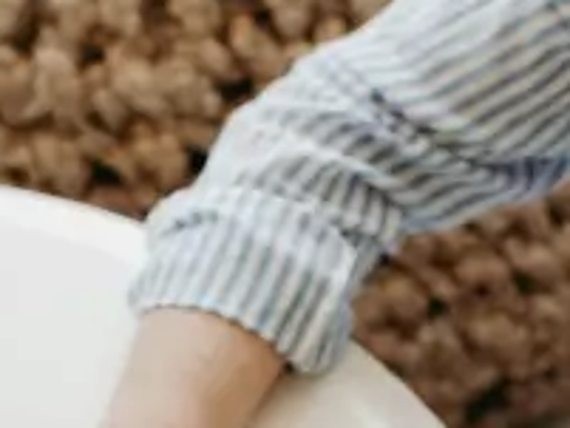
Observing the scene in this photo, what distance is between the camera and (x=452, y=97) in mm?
941

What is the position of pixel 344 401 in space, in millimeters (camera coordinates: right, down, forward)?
(25, 79, 909)

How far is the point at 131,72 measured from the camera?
1278mm

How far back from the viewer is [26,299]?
3.16 ft

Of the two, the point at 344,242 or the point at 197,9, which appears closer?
the point at 344,242

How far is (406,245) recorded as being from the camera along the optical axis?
1.36m

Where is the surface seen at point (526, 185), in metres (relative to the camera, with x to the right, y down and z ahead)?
(0.11, -0.01, 1.01)

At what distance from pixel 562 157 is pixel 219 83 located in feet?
1.14

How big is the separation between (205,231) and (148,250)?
0.05m

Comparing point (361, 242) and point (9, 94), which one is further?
point (9, 94)

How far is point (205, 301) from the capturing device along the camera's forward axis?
910 millimetres

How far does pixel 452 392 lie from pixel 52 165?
1.05 feet

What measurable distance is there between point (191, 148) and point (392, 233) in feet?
1.19

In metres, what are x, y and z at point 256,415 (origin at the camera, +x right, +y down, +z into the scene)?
(-0.01, 0.09, 0.91)

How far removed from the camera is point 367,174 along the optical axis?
96 centimetres

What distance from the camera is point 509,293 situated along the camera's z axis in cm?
141

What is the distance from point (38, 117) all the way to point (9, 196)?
309 mm

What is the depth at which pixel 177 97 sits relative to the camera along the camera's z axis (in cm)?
129

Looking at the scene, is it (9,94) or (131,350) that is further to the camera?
(9,94)

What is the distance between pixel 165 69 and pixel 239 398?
420mm

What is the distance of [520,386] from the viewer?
1500mm
